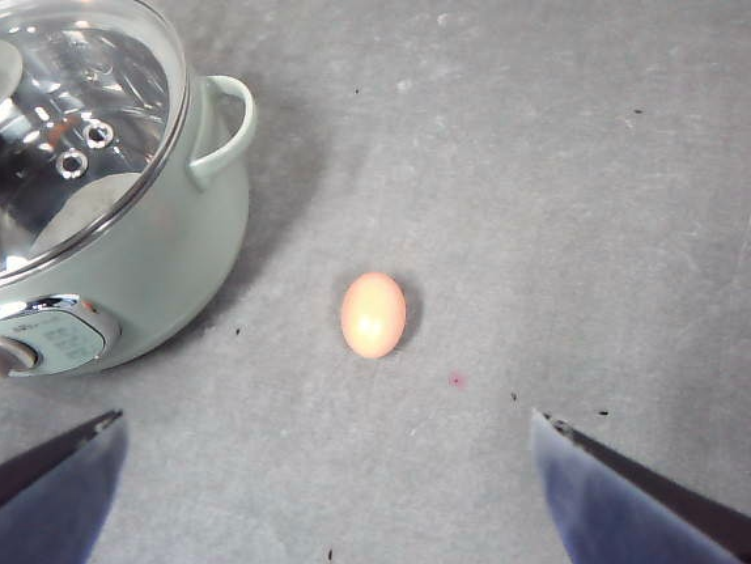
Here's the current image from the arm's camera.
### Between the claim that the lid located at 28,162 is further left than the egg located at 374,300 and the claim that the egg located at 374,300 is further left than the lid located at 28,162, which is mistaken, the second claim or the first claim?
the second claim

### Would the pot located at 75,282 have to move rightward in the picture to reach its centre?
yes

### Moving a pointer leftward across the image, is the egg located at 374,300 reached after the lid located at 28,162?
no

